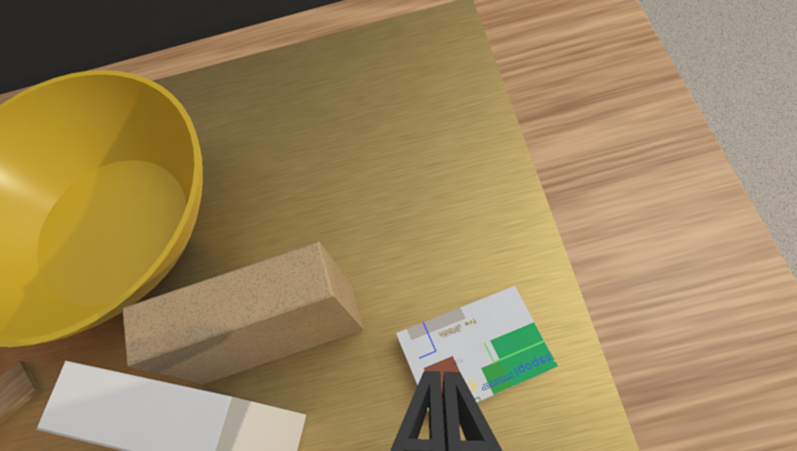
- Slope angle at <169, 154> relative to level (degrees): 53
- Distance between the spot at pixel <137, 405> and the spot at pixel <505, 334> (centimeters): 15.8
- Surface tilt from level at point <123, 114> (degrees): 57
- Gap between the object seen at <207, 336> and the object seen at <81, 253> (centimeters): 0.9
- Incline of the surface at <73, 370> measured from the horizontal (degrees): 1
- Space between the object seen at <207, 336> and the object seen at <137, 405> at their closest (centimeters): 0.3
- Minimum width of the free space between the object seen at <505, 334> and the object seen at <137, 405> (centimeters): 5.5
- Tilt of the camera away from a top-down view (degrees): 25
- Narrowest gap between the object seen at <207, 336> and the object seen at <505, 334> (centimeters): 1.8
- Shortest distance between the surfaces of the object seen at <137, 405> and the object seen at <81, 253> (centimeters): 2.8
